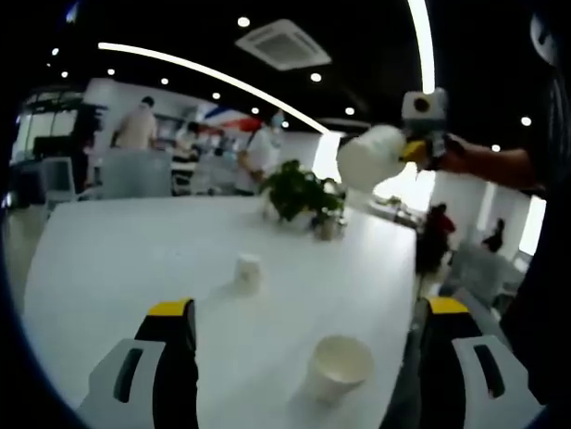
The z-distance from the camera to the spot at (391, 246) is 98.9 cm.
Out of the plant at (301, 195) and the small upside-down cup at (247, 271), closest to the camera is the small upside-down cup.
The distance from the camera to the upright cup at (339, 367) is 15.8 cm.
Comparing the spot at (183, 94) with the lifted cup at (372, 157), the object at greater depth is the spot at (183, 94).
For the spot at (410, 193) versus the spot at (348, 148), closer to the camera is the spot at (348, 148).
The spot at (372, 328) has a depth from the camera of 34.6 cm.
